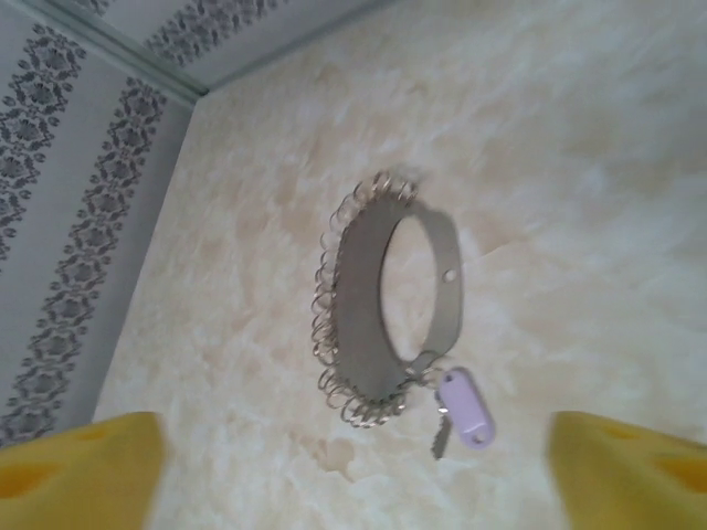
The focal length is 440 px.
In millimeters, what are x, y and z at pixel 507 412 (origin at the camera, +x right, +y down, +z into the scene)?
(89, 82, 250)

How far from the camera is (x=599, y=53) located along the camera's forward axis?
10.81 inches

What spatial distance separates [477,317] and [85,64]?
73.4cm

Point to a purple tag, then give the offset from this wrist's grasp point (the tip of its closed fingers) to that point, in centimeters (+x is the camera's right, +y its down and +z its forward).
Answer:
(463, 406), offset (6.7, 5.0, 17.5)

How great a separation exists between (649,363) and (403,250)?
17.7cm

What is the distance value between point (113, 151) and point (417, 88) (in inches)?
22.22

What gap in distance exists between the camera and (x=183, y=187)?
68.4cm

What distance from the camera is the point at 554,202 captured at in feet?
0.876

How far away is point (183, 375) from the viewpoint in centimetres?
51.4

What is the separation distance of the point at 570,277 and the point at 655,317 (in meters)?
0.047

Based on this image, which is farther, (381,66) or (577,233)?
(381,66)

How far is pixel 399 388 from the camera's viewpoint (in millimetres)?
302

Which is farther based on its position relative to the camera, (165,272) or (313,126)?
(165,272)

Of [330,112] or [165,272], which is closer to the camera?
[330,112]

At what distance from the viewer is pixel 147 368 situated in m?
0.588

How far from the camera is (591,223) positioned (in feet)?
0.815

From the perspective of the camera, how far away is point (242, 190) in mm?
548

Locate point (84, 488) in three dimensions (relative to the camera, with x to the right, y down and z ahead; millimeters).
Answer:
(-43, 35, 69)
